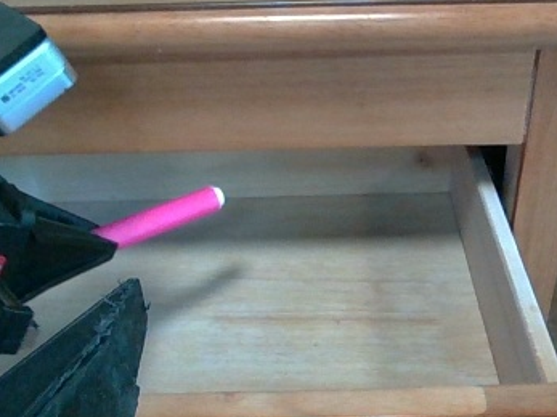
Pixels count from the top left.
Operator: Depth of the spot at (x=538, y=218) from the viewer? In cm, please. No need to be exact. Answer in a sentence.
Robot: The spot at (x=538, y=218) sits 40 cm from the camera.
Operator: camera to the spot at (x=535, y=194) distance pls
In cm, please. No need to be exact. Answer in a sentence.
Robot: The camera is separated from the spot at (x=535, y=194) by 39 cm.
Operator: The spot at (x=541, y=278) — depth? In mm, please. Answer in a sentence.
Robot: In camera coordinates, the spot at (x=541, y=278) has a depth of 432 mm.
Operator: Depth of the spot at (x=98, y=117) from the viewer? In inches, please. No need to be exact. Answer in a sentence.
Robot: The spot at (x=98, y=117) is at a depth of 15 in.
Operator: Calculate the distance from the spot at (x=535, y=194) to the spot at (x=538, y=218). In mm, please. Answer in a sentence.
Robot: Between the spot at (x=535, y=194) and the spot at (x=538, y=218), the distance is 20 mm.
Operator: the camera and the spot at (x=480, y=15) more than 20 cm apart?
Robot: yes
